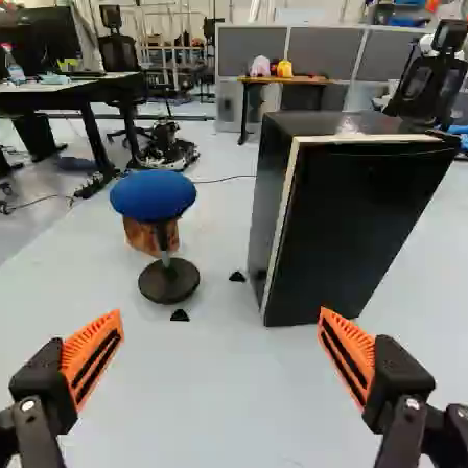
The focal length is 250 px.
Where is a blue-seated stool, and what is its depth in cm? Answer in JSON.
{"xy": [153, 197], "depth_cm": 93.7}
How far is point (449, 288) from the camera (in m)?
1.32
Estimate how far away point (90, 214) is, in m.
1.86
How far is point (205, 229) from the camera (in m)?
1.73
